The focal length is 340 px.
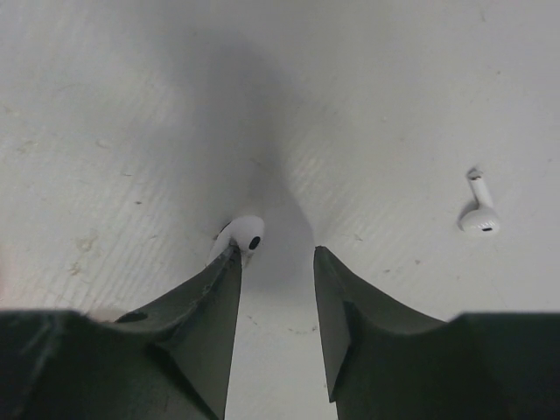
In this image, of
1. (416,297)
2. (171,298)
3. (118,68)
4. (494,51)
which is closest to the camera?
(171,298)

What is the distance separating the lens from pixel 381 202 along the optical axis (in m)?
0.157

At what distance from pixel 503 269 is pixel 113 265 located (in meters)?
0.199

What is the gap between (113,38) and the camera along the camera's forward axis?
0.114 metres

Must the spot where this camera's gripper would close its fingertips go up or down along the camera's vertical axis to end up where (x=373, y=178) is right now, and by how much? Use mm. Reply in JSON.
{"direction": "up", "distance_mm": 33}

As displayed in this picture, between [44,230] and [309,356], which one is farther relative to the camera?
[309,356]

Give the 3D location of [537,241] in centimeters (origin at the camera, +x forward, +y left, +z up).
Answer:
(18.4, -14.0, -1.6)

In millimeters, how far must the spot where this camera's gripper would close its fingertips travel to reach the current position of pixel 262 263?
12

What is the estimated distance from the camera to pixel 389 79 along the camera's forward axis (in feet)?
0.448

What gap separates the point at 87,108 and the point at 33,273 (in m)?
0.073

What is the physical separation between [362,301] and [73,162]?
0.373ft

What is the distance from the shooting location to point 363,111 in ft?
0.458

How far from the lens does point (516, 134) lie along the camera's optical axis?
15.7cm

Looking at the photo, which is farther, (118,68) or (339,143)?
(339,143)

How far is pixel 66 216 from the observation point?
133 mm

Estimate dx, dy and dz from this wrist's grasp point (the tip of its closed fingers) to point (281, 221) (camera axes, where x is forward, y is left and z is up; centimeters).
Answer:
(0.1, -0.1, 1.4)

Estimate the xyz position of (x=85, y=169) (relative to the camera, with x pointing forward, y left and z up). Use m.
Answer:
(0.128, 0.074, 0.016)

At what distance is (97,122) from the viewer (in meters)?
0.123

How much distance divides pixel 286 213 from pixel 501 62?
11.2 cm

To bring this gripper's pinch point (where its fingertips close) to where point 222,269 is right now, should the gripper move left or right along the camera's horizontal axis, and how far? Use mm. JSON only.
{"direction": "left", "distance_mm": 18}

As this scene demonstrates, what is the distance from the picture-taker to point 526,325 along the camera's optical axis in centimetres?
3.4

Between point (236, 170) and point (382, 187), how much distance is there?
0.066 meters

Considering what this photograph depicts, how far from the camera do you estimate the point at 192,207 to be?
141 millimetres

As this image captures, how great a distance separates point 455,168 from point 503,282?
0.082 metres

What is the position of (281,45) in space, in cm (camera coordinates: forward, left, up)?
(12.5, 0.0, 6.2)

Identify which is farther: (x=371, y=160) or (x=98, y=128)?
(x=371, y=160)

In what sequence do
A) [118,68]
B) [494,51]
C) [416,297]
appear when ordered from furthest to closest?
[416,297] > [494,51] > [118,68]
